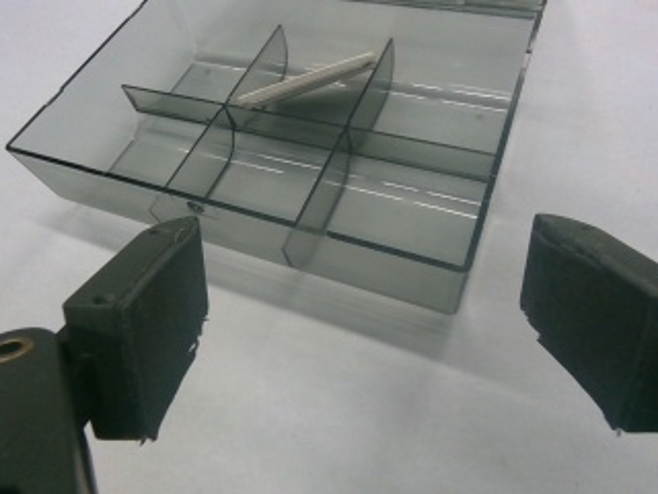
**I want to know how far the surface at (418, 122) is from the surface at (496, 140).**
3.6 cm

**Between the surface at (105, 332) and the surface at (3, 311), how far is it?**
16.1 cm

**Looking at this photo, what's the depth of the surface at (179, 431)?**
15.3 cm

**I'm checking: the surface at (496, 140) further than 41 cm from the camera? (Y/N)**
N

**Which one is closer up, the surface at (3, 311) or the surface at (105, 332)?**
The surface at (105, 332)

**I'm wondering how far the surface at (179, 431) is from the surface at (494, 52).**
19.7 cm

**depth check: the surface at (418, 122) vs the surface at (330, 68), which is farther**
The surface at (418, 122)

